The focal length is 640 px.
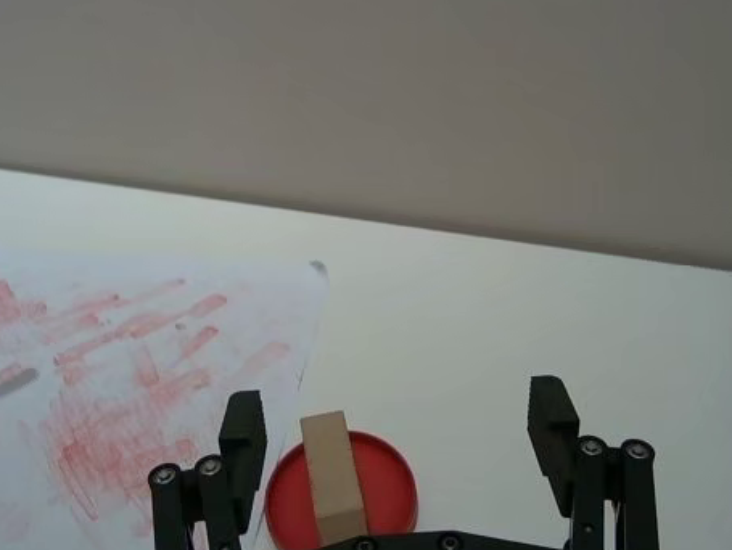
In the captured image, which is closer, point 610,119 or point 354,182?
point 610,119

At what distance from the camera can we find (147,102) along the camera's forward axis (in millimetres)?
429

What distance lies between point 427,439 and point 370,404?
0.034 metres

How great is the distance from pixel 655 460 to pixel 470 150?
0.642 feet

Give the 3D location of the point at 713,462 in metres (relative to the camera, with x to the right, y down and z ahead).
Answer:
(0.160, 0.086, 0.290)

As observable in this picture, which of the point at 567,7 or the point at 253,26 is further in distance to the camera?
the point at 253,26

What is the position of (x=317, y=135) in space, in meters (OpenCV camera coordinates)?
(-0.031, -0.090, 0.406)

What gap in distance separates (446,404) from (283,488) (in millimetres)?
90

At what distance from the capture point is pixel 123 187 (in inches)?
17.87

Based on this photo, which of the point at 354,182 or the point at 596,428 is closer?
the point at 596,428

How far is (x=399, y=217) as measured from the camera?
0.426 meters

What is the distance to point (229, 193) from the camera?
45.9cm

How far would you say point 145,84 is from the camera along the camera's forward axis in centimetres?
42.1

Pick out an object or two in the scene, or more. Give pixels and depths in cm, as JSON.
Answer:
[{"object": "stamp", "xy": [328, 472], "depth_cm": 24.5}]

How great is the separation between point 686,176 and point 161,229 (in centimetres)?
32.4

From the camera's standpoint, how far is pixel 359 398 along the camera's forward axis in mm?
326

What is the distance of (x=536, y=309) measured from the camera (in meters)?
0.357

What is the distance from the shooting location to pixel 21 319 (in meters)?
0.371
